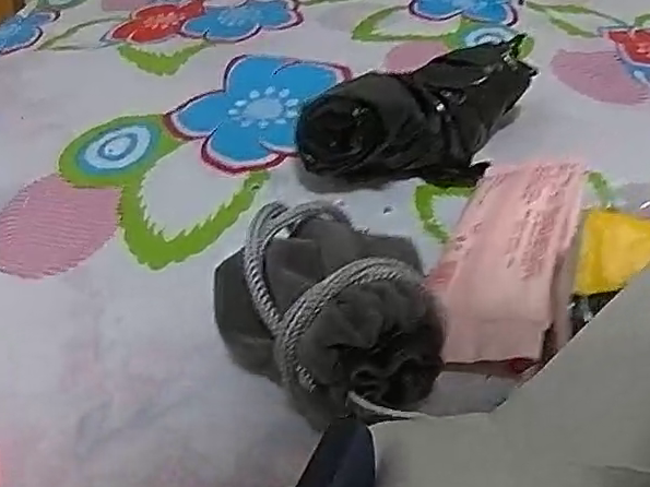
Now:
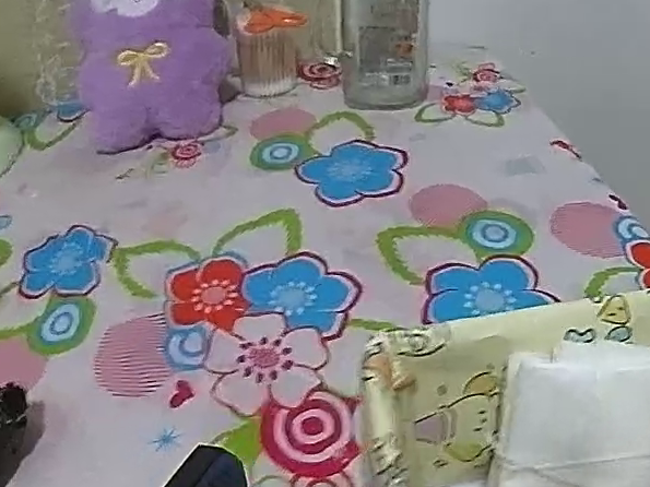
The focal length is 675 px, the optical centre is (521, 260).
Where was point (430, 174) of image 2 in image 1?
out of view
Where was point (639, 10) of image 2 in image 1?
out of view
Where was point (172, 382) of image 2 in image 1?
out of view
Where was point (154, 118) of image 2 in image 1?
out of view
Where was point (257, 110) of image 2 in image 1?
out of view
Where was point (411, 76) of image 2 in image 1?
out of view
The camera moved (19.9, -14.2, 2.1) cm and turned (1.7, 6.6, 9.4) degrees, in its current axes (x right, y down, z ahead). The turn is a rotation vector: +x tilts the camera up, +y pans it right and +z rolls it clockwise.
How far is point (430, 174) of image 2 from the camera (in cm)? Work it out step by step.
Same point in image 1: out of view, so can't triangulate
Estimated depth: about 49.1 cm
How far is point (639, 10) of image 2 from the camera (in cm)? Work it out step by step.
Same point in image 1: out of view, so can't triangulate
Estimated depth: about 76.4 cm
